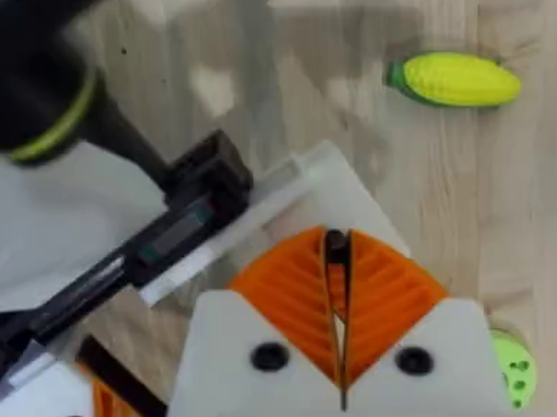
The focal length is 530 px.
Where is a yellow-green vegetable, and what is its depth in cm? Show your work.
Position in the image: (442, 78)
Endpoints: (452, 52), (452, 105)
Size in the image = 105 - 52 = 53 px
True size: about 3.4 cm
Depth = focal length * true size / size in the image = 530 * 3.4 / 53 = 34.0 cm
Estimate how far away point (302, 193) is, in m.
0.185
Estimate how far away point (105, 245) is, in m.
0.170
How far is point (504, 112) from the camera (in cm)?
38.0
